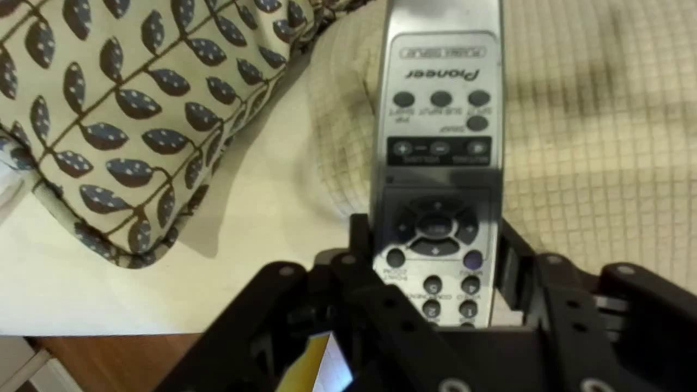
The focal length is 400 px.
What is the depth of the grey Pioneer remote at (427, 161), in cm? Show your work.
Actual span ≈ 4.6 cm
Edge pixels: (374, 160), (503, 163)
Apparent span = √((503 − 374)² + (163 − 160)²) = 129 px
Distance = focal length × actual span ÷ apparent span = 400 × 4.6 ÷ 129 = 14.3 cm
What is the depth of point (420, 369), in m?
0.073
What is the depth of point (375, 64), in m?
0.235
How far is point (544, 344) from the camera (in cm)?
8.9
